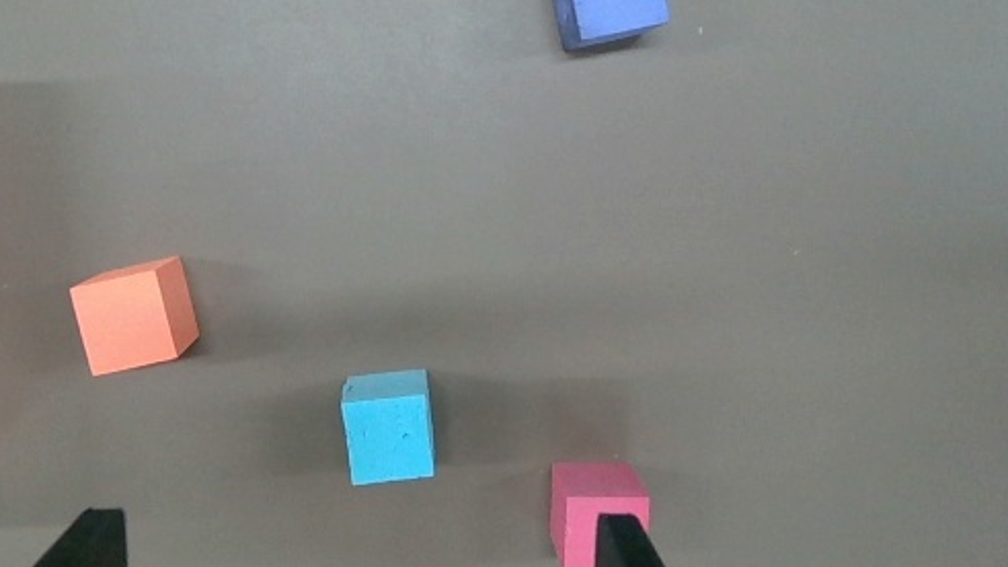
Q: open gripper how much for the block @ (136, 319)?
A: 0.075 m
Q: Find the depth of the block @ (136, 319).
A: 0.529 m
